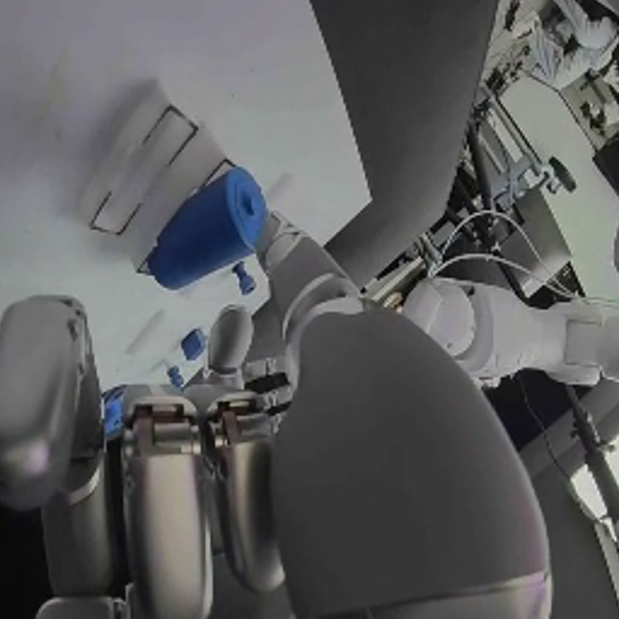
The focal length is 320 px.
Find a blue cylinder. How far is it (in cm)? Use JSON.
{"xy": [221, 226], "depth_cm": 13.4}
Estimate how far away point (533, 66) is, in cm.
192.9
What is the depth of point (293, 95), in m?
0.150
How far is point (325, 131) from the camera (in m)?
0.191
